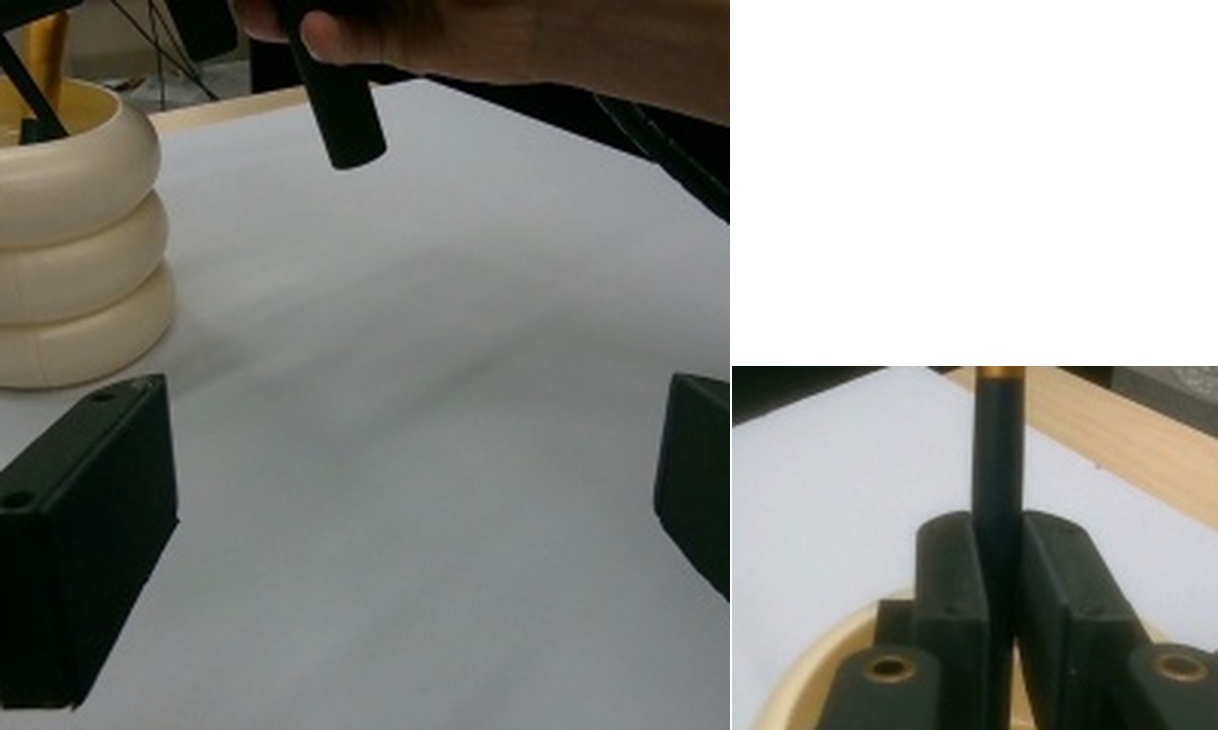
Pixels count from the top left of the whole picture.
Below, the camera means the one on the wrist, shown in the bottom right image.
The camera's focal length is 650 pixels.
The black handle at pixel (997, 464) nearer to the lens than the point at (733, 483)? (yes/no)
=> yes
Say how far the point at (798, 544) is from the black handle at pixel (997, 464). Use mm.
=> 254 mm
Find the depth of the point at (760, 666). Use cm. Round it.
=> 27 cm
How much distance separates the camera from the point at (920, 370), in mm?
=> 481 mm
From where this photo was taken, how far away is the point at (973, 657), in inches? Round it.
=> 3 in
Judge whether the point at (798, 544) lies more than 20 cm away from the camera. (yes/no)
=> yes
